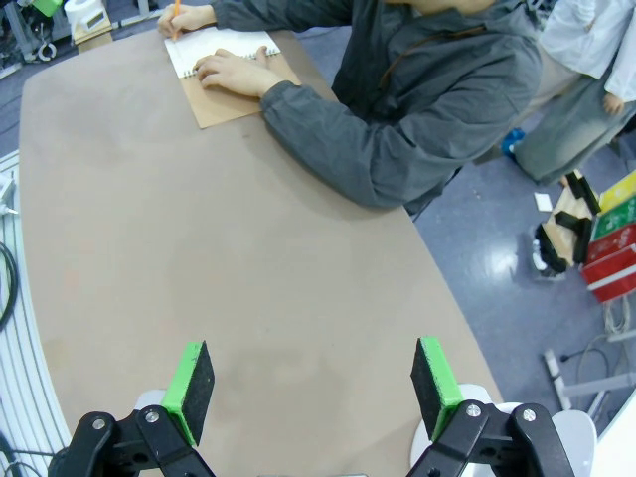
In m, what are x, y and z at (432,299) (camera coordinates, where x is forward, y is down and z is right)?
(0.523, 0.080, 0.172)

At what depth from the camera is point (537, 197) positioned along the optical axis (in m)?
1.89

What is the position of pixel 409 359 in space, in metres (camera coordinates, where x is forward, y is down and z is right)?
(0.483, 0.159, 0.128)

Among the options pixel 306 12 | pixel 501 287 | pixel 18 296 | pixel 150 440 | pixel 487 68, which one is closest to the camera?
pixel 150 440

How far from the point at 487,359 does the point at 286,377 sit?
4.418ft

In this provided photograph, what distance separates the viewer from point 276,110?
1.722 ft

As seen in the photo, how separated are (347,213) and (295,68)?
325 mm

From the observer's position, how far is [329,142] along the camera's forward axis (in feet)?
1.63

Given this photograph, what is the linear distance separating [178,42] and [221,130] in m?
0.27

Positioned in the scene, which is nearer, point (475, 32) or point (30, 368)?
point (475, 32)

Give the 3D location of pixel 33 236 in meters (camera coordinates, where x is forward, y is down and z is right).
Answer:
(0.435, -0.017, -0.443)

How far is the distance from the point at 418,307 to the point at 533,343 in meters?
1.44

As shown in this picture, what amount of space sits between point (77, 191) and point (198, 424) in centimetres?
52.3

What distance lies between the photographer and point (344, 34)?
2.02 m

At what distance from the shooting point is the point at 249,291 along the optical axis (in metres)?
0.48

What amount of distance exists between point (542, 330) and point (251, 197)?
1.71 m

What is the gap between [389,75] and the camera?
565 mm

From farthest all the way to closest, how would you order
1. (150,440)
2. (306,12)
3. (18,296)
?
(306,12)
(18,296)
(150,440)

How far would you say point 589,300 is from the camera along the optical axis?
1723mm

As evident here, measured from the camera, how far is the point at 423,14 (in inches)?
18.05

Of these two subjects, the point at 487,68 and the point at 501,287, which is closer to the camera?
the point at 487,68

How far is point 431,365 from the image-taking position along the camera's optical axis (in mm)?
110

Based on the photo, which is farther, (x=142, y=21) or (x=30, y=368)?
(x=142, y=21)
